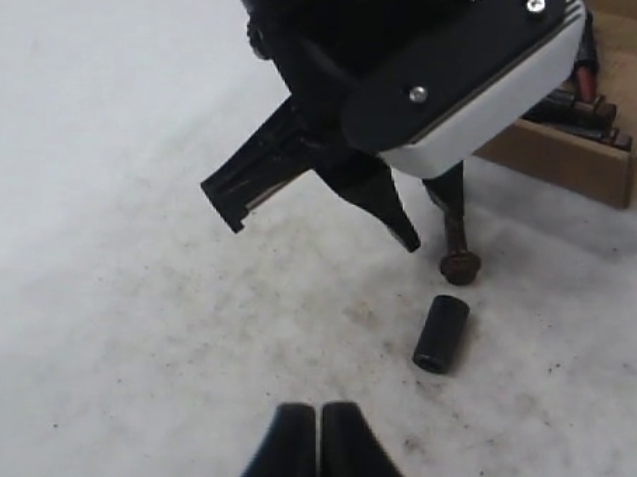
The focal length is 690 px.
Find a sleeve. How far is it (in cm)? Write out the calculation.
Pixel: (441, 331)
Edge pixels: (429, 370), (456, 298)
Size in the image = sqrt((456 - 429)^2 + (370 - 298)^2) = 77 px
Real size: about 3.7 cm
Distance from the camera = focal length * real size / size in the image = 690 * 3.7 / 77 = 33.2 cm
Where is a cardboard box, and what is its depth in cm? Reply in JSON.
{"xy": [568, 169], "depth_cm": 34.5}
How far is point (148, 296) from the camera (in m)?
0.400
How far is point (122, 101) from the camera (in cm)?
50.8
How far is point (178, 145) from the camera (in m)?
0.464
